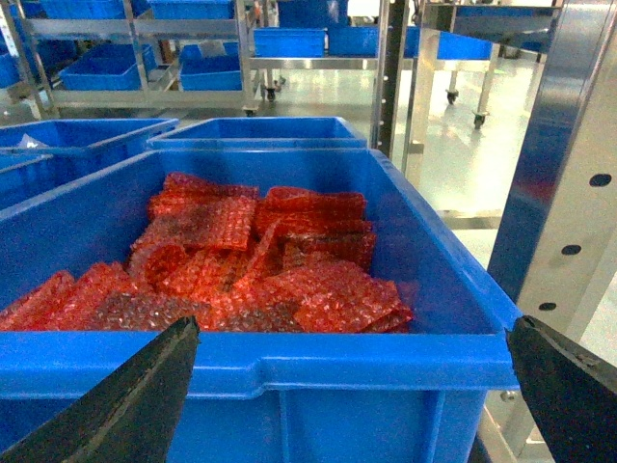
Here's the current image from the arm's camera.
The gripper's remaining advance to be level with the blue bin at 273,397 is 0.031 m.
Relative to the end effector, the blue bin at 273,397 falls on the left.
